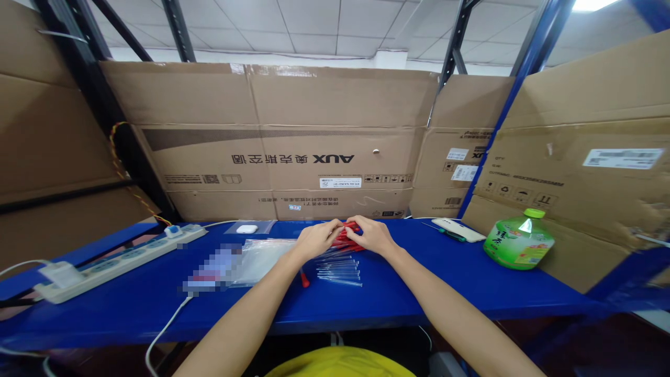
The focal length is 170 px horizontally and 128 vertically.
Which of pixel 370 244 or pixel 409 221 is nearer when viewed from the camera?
pixel 370 244

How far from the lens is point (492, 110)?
0.53 m

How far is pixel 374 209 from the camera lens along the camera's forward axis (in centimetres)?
65.9

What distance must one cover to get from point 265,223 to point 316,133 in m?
0.46

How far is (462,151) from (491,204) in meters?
0.26

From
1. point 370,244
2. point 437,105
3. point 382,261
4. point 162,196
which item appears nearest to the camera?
point 370,244

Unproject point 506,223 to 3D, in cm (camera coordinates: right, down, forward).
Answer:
(44.1, 11.5, 44.1)

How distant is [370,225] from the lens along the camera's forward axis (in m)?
0.40

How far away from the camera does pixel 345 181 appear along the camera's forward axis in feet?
1.92

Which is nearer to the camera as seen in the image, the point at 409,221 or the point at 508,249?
the point at 508,249

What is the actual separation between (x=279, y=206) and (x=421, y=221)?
22.26 inches

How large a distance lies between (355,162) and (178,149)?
0.55 metres

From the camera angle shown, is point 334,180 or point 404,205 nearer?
point 334,180

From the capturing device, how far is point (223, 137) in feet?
1.65

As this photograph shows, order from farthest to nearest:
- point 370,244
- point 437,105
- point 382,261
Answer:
point 437,105 > point 382,261 > point 370,244

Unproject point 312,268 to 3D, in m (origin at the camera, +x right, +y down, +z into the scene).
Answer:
(-0.067, 0.257, 0.415)

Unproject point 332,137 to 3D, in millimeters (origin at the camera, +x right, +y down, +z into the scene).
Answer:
(-23, -216, 513)

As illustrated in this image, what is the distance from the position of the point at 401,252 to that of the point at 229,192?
60.7 cm

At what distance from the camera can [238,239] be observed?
0.53 meters

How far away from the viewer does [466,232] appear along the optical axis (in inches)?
23.56

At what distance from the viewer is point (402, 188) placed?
0.62 metres

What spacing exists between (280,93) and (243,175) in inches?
13.51

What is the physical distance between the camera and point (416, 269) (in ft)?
1.12
